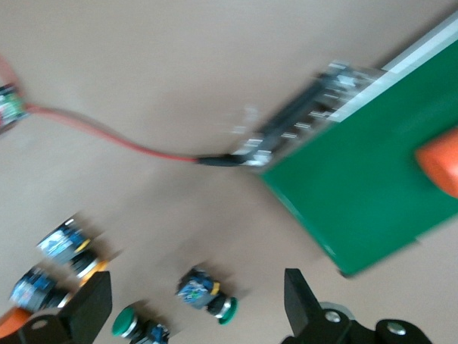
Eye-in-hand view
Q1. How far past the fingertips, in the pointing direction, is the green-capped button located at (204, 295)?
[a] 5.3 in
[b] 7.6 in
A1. [b]

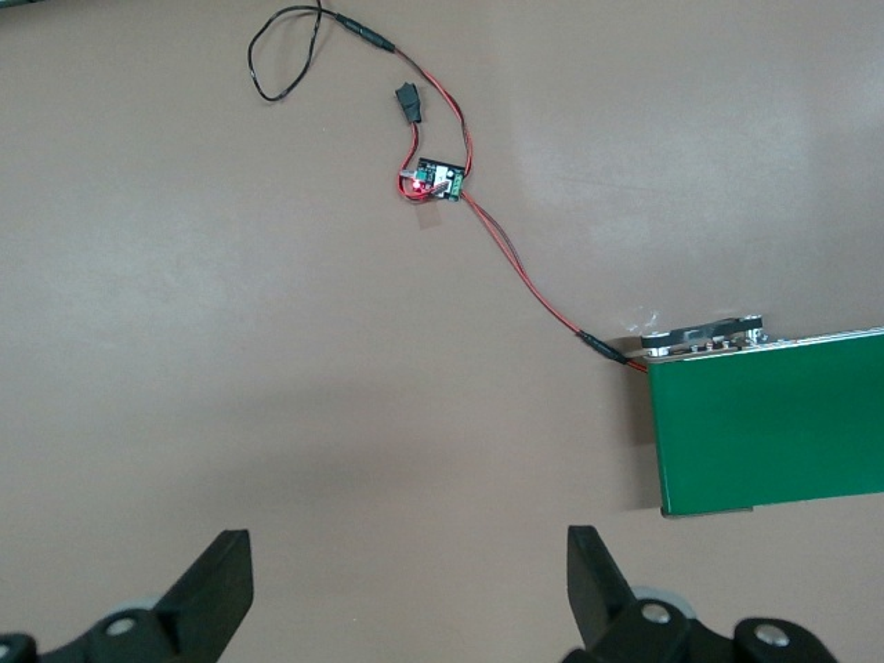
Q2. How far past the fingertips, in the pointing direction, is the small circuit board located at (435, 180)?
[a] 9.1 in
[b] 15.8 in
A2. [b]

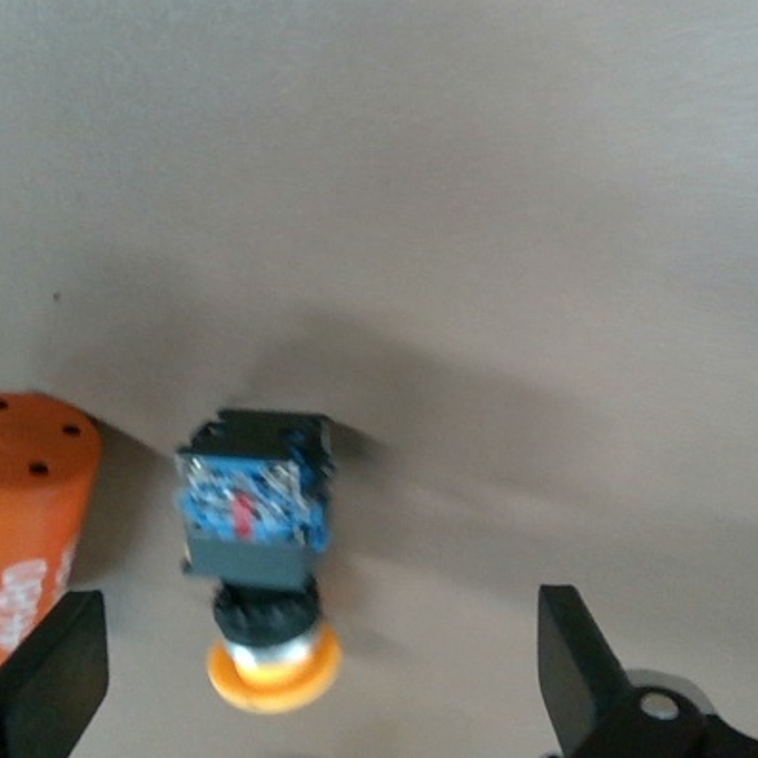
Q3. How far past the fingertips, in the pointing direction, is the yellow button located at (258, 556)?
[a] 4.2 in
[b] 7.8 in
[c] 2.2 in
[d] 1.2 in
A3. [d]

